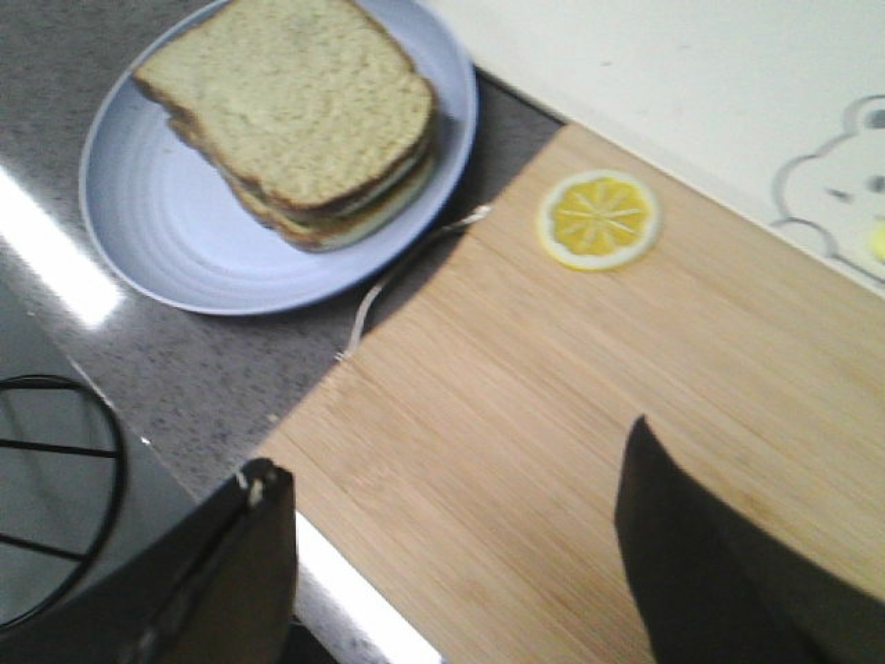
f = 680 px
<question>Of right or left, which half of the picture lacks the bread near (296, 96)?</question>
<answer>right</answer>
<question>As the wrist camera sees it, which direction, right or left, takes the gripper away from contact with the bread near (296, 96)?</question>
<answer>right</answer>
